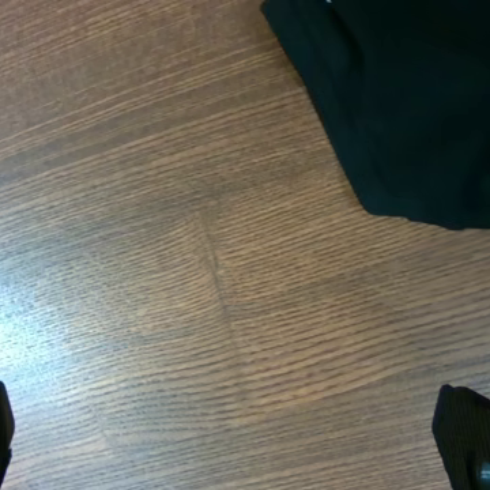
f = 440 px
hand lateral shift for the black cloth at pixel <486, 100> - 0.105 metres right
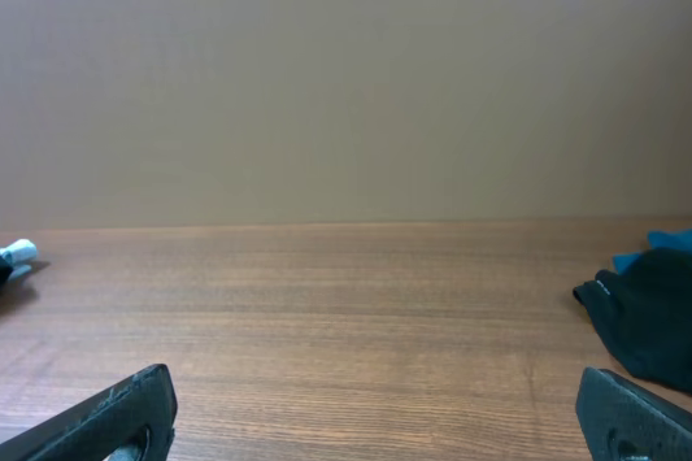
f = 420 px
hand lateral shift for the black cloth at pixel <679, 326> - 0.242 metres right
